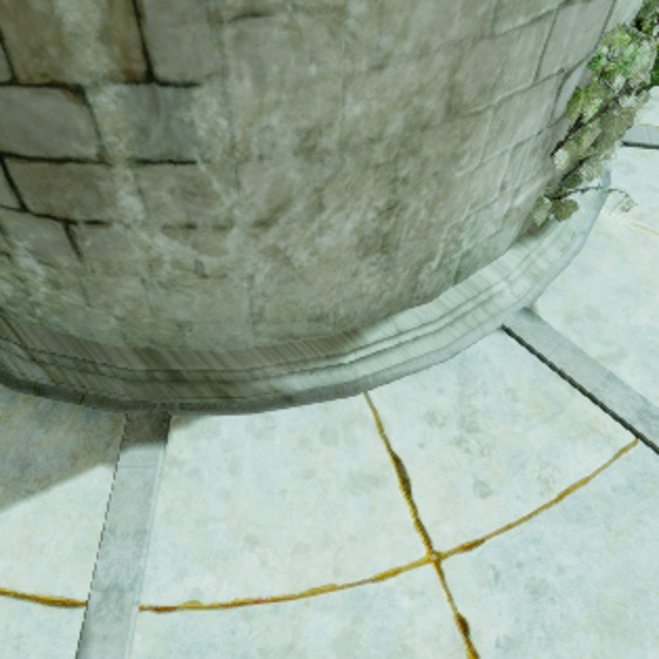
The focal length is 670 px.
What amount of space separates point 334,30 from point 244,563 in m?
2.56

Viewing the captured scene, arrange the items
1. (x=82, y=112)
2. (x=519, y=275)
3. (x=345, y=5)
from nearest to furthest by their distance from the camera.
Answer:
(x=345, y=5)
(x=82, y=112)
(x=519, y=275)

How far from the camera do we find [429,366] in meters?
4.08

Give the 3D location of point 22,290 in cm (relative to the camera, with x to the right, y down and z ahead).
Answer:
(-165, -22, 361)

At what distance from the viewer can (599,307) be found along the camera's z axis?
439cm

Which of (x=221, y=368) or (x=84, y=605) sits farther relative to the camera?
(x=221, y=368)

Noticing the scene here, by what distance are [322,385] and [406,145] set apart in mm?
1596

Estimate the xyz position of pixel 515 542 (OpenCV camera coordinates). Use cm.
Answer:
(96, 107, 359)

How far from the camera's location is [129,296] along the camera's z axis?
3.46m

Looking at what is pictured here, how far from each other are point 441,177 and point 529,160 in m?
0.71

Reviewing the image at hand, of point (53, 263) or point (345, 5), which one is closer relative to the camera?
point (345, 5)

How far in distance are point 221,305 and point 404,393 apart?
123 centimetres

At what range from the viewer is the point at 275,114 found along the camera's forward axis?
8.22ft

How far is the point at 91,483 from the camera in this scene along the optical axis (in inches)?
145

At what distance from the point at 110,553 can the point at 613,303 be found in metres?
3.35

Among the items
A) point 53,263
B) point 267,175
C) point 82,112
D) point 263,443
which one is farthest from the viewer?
point 263,443

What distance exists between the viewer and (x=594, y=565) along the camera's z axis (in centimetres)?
354

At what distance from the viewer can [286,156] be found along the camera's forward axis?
270cm

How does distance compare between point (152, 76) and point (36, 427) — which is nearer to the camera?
point (152, 76)

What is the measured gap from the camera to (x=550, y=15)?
8.73 feet

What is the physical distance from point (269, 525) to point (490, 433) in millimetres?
1329

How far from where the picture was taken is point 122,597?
3.36m

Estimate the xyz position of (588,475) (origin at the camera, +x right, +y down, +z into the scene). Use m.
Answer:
(1.42, 0.78, 3.79)
